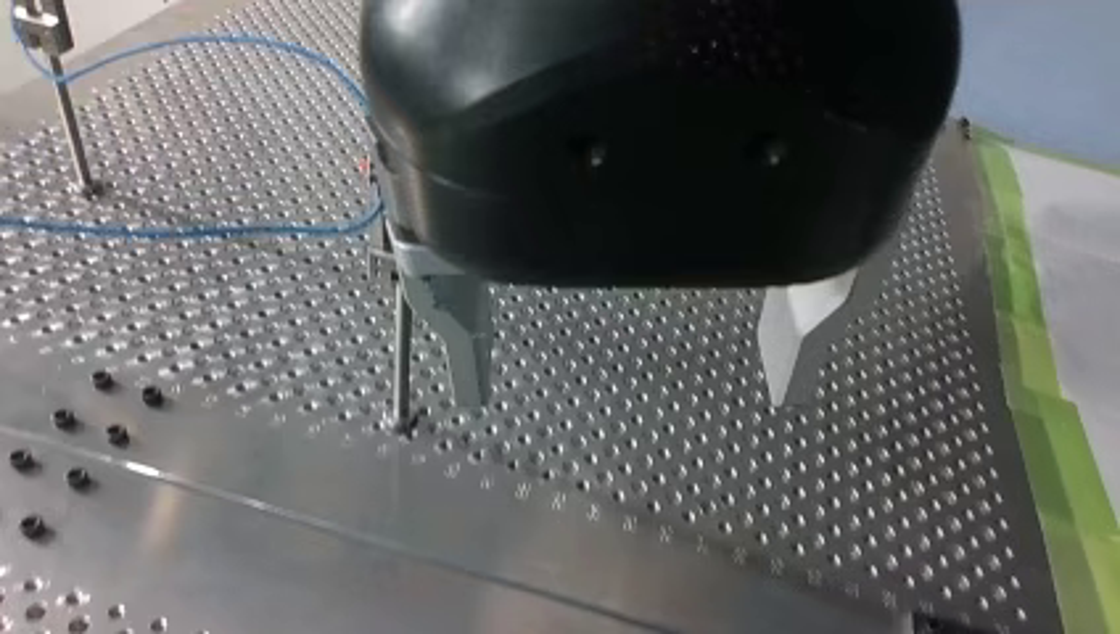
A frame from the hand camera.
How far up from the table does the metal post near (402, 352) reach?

80 mm

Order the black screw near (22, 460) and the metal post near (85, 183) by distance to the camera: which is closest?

The black screw

